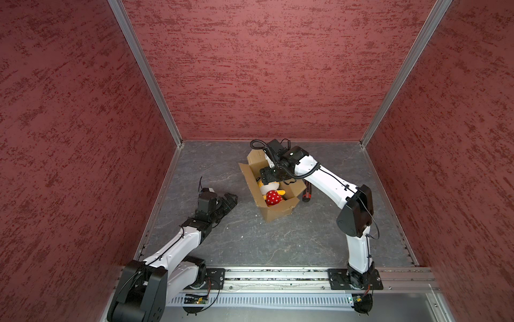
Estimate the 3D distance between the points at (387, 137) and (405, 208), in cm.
37.6
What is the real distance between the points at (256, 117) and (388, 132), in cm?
72.8
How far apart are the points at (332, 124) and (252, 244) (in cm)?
81.0
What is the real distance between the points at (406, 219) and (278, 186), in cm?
61.9
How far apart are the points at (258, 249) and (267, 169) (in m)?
0.349
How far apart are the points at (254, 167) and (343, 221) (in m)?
0.483
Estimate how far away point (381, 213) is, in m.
0.938
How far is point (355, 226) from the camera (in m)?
0.504
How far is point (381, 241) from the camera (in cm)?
85.4
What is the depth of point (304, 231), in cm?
87.9
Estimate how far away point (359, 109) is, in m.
1.083
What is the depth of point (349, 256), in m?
0.653
